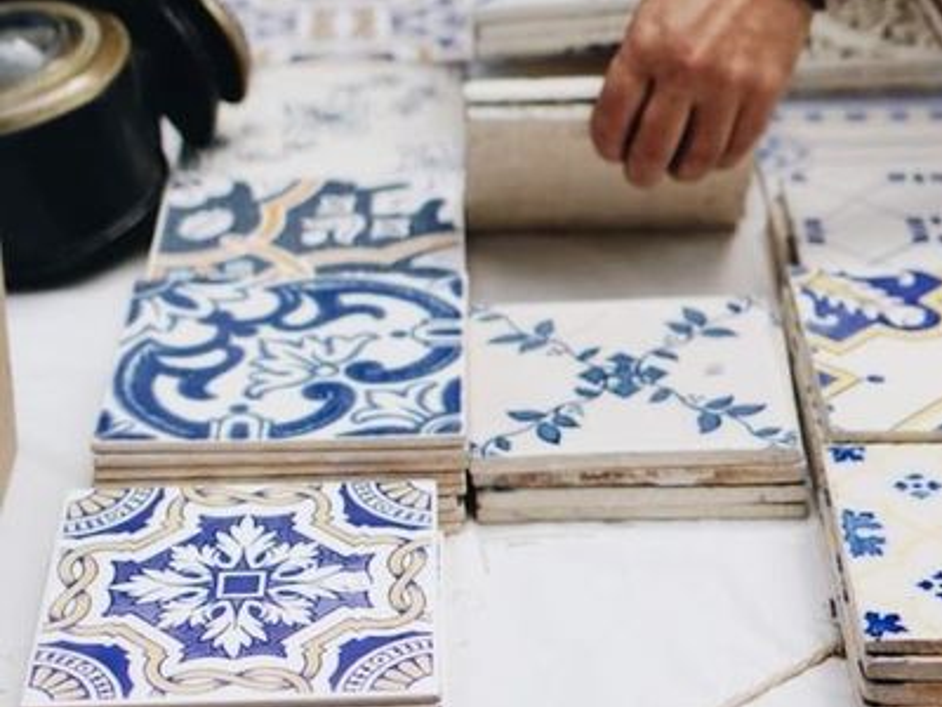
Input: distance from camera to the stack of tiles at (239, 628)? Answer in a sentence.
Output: The stack of tiles at (239, 628) sits about 105.5 centimetres away.
